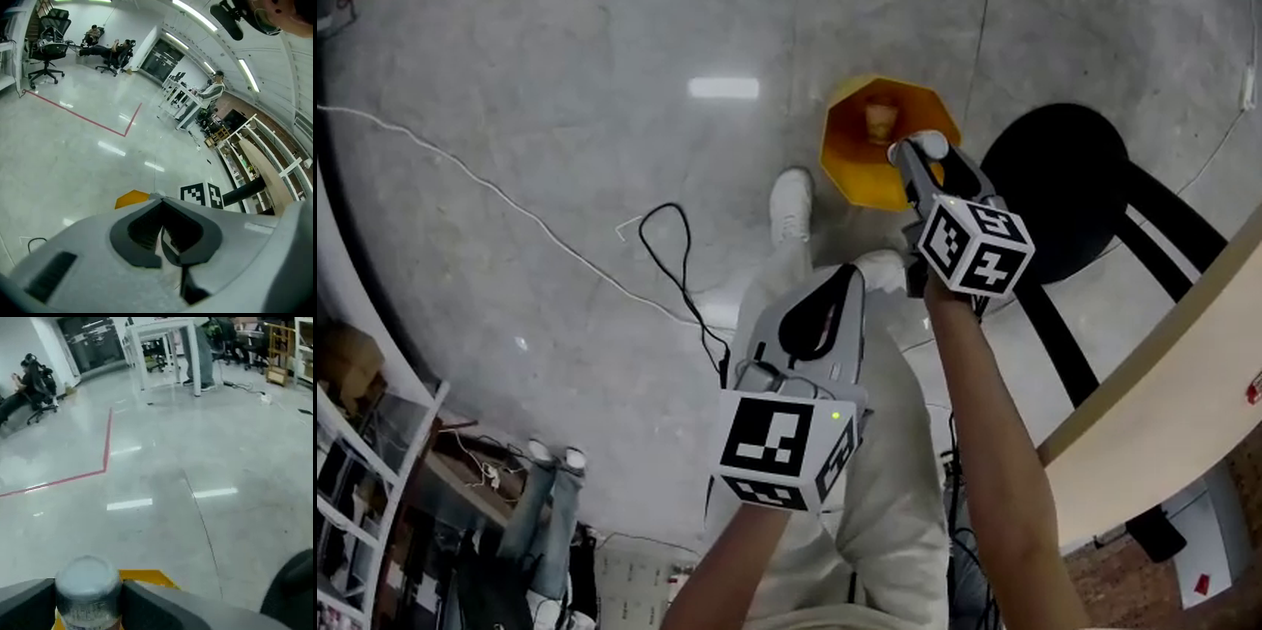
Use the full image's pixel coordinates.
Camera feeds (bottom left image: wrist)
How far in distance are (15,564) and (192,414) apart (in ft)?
4.98

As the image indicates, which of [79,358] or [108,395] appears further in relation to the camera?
[79,358]

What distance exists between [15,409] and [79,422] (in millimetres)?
1806

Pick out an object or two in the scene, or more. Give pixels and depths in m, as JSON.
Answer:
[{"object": "small bottle", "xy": [87, 619], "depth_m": 0.058}]

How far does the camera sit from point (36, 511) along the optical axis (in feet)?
2.15

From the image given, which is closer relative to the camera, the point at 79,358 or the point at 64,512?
the point at 64,512

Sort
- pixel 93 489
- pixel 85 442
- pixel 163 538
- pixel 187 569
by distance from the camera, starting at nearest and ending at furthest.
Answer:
1. pixel 187 569
2. pixel 163 538
3. pixel 93 489
4. pixel 85 442

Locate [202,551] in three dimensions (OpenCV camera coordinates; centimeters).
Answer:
(16.6, 24.6, 50.3)

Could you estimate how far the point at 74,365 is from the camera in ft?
15.95

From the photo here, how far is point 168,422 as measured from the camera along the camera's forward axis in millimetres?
1249

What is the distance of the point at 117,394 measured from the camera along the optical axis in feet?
7.52

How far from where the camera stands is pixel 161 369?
3.29 m

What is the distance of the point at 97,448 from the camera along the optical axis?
1.09m

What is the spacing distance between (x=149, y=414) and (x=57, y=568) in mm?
1350

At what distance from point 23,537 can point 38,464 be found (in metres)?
0.74

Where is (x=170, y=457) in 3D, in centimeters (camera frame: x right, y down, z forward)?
(7.6, -8.6, 90.0)

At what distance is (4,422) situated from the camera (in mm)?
2242

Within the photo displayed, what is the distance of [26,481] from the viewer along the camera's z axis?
2.920 feet
